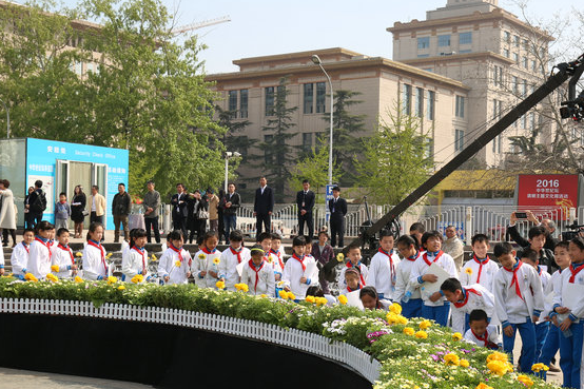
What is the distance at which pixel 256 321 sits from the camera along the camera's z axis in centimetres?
953

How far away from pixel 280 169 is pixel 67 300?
214 feet

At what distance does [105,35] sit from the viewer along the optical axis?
152 feet

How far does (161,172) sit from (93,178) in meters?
16.6

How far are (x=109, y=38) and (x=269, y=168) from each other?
32.2 meters

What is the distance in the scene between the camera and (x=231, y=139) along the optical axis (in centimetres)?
7845

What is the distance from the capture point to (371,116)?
72.0 m

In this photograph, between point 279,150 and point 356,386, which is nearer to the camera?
point 356,386

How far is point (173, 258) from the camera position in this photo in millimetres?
15060

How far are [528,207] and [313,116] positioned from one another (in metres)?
53.1

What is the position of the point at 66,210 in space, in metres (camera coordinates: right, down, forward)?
(-7.29, 0.51, 25.55)

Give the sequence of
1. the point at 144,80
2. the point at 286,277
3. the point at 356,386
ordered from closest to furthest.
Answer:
the point at 356,386, the point at 286,277, the point at 144,80

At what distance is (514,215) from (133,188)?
31898mm

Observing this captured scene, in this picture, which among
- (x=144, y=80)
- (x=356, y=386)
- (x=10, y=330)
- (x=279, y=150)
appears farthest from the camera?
(x=279, y=150)

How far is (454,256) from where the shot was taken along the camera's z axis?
15.8 metres

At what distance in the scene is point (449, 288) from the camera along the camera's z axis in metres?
10.0

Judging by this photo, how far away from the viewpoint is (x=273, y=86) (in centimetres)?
7872

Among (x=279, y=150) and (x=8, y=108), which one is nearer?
(x=8, y=108)

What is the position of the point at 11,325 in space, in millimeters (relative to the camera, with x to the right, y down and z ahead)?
(-4120, 1918, 11525)

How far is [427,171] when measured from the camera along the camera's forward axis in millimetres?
49489

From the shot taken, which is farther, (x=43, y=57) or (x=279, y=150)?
(x=279, y=150)

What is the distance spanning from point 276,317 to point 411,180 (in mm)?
37591

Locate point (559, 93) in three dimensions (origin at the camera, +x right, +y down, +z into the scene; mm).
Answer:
(13294, -5028, 39394)
